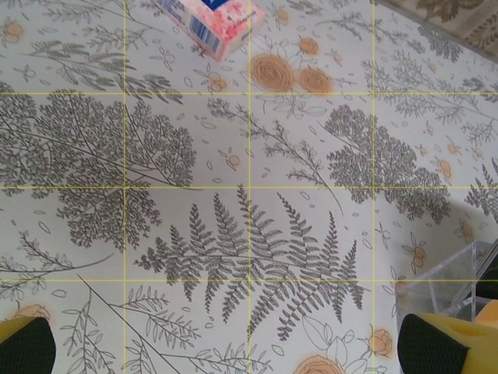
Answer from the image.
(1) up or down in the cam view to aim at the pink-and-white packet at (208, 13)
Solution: Up
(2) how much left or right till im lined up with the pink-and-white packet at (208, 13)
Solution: 1.0 cm left
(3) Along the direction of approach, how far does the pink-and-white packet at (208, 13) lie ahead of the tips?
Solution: Approximately 22.9 cm
